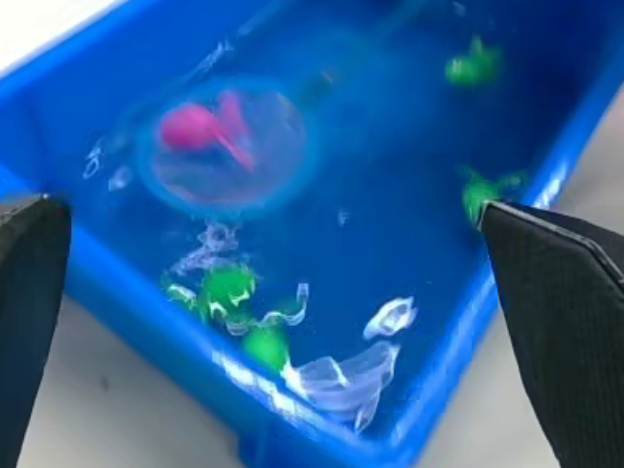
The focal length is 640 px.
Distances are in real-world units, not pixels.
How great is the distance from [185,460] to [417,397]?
8.7cm

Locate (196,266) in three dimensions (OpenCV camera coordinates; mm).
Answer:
(-44, 12, 237)

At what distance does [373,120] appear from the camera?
0.30 meters

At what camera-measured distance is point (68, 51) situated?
9.02 inches

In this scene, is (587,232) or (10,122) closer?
(587,232)

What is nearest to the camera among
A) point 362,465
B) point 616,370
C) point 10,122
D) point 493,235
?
point 616,370

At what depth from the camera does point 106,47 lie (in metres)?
0.24

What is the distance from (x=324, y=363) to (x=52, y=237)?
14.9cm

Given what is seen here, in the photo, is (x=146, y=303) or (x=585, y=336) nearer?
(x=585, y=336)

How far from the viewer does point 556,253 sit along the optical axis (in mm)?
81

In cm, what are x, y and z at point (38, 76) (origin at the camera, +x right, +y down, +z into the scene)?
(-10.0, -5.7, 22.0)

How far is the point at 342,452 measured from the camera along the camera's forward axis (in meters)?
0.16

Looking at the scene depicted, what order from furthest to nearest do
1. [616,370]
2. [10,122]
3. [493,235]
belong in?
[10,122], [493,235], [616,370]

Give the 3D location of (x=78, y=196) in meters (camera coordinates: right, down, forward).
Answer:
(-0.095, -0.015, 0.251)

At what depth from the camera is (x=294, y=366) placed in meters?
0.22

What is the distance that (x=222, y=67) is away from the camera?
1.016ft

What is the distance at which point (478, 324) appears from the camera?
18.5 cm

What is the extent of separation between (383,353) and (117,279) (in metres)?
0.10

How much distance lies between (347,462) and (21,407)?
3.85 inches

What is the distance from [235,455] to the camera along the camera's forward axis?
215 millimetres

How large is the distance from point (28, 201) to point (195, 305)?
148 millimetres

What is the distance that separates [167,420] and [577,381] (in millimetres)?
168

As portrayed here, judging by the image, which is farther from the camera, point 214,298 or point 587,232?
point 214,298
